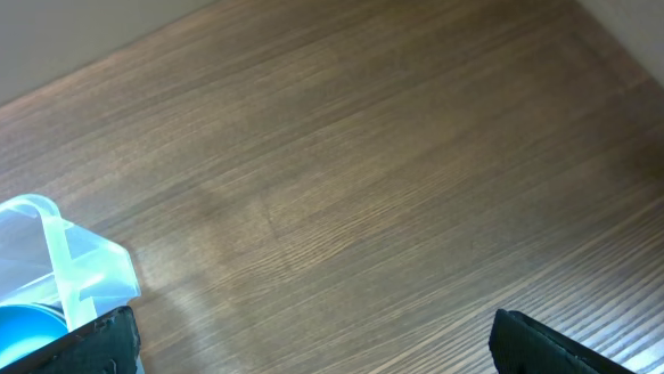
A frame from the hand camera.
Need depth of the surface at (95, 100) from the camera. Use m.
0.482
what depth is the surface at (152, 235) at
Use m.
0.423
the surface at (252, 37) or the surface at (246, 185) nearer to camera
surface at (246, 185)
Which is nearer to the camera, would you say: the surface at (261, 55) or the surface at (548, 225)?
surface at (548, 225)
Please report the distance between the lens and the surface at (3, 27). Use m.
0.408
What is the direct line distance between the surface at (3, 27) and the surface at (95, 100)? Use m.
0.114
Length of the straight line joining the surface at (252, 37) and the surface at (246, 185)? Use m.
0.214
